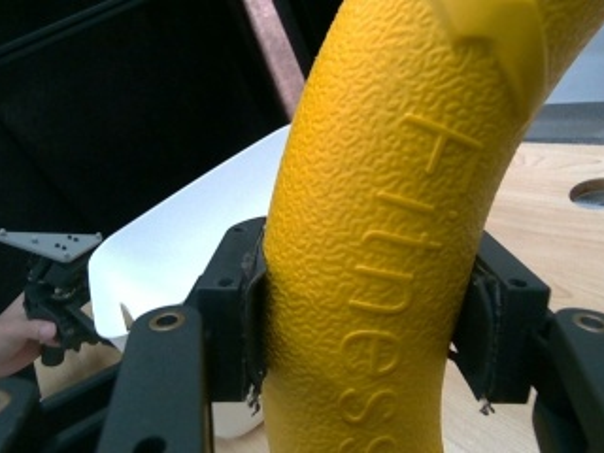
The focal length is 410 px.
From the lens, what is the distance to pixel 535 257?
35.2 centimetres

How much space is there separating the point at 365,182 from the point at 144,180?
140.6 cm

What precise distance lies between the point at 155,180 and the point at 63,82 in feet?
1.238

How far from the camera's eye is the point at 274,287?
0.257 ft

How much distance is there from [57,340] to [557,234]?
498mm

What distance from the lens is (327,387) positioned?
2.97 inches

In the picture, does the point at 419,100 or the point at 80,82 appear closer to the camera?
the point at 419,100

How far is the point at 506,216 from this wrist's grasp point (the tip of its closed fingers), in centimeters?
35.5

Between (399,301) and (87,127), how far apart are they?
136.9 cm

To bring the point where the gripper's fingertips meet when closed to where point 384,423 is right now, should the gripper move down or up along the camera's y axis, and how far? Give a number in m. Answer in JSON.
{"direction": "down", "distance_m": 0.030}

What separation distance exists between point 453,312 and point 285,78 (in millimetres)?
1657

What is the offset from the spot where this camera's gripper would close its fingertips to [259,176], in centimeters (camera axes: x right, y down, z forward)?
(-5.9, -6.1, 33.9)

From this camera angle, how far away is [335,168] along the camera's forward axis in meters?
0.068

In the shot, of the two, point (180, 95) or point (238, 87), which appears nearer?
point (180, 95)

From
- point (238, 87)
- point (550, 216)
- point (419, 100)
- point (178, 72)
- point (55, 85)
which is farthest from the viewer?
point (238, 87)

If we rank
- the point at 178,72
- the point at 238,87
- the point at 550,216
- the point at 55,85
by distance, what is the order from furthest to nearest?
the point at 238,87, the point at 178,72, the point at 55,85, the point at 550,216

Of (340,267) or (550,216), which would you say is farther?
(550,216)

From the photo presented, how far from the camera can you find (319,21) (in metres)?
1.498

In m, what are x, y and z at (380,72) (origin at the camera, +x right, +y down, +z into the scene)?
(0.012, -0.024, 0.063)

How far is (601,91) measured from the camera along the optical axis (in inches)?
57.57

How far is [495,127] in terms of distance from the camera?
6.4cm

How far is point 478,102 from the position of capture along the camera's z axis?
0.204ft

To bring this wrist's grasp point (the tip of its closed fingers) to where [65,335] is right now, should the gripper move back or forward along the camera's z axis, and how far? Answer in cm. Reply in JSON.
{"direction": "forward", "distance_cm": 30.4}

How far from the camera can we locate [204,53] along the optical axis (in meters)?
1.395

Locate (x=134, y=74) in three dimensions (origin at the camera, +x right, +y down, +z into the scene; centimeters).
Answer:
(-51.0, -46.6, 127.2)

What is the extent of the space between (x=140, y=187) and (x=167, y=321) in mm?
1394

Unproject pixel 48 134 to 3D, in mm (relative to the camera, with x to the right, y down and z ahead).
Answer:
(-720, -261, 1188)
